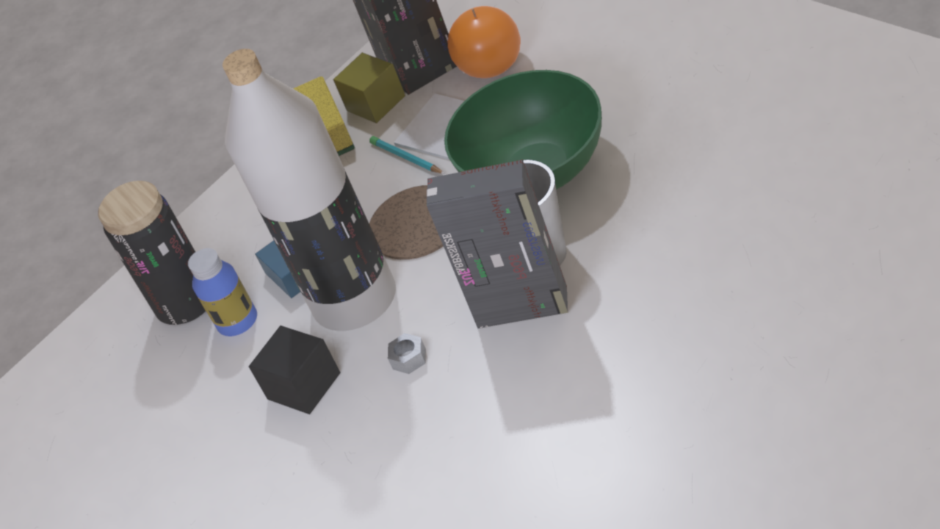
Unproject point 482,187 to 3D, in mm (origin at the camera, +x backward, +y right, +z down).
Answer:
(-1469, 11, -67)

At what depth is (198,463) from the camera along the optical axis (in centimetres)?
157.4

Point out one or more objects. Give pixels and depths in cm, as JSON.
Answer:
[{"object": "coaster", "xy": [405, 225], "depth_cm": 171.0}, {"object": "block", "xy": [294, 369], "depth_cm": 154.7}]

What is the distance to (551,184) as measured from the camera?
5.113ft

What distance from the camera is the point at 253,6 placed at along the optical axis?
130.58 inches

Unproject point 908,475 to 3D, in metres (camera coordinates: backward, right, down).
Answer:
(-1.357, 0.352, 0.169)

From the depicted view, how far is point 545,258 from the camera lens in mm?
1521

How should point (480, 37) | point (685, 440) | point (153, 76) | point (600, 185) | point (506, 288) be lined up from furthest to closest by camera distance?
point (153, 76) > point (480, 37) > point (600, 185) > point (506, 288) > point (685, 440)

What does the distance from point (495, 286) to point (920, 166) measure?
414 millimetres

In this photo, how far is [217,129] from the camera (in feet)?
10.11

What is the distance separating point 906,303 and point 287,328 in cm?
56.4

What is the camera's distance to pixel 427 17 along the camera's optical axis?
71.25 inches

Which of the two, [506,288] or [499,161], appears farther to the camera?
[499,161]

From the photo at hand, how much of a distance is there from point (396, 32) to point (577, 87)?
0.22m

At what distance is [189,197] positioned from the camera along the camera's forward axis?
9.751ft

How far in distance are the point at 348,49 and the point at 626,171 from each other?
60.43 inches

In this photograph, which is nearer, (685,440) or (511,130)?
(685,440)

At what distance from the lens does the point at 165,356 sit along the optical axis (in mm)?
1683
